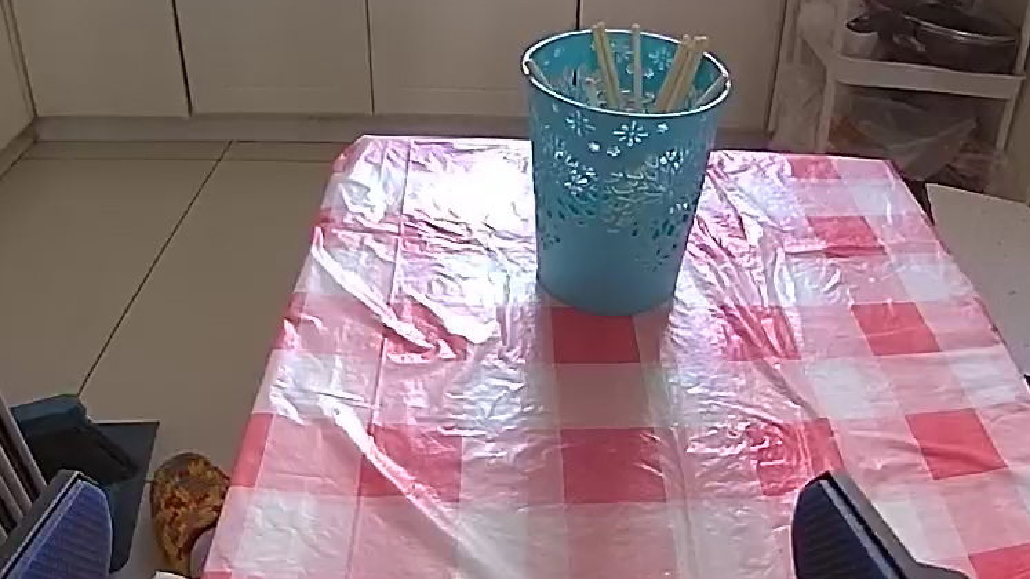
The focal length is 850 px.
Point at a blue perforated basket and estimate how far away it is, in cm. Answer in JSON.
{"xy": [626, 171], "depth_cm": 48.8}
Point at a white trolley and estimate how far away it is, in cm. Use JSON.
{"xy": [923, 8], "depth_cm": 115.9}
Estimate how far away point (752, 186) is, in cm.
69.5
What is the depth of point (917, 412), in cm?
46.9
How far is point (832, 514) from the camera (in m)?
0.099
